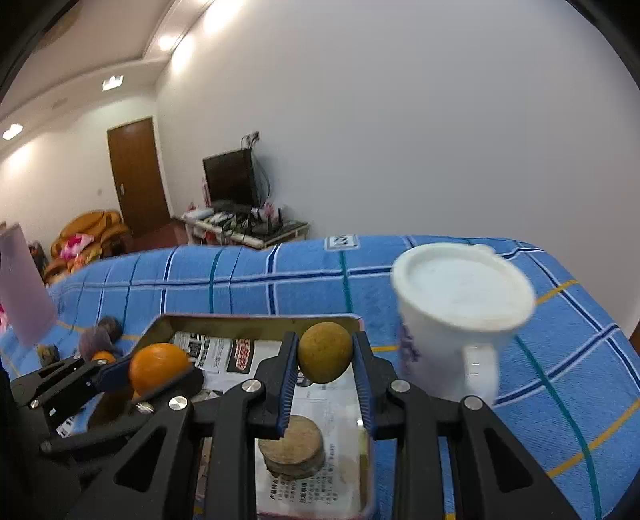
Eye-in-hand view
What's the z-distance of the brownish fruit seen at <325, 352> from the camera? about 10.5 centimeters
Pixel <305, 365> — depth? about 10.6 centimeters
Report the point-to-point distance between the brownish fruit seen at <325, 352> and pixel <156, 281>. about 28.6 centimeters
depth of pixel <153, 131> about 297.6 centimeters
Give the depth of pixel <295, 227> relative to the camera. about 153.6 centimeters
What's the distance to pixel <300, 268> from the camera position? about 25.7 centimeters
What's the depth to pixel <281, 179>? about 155.8 centimeters
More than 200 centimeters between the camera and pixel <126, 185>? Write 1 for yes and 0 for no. 1
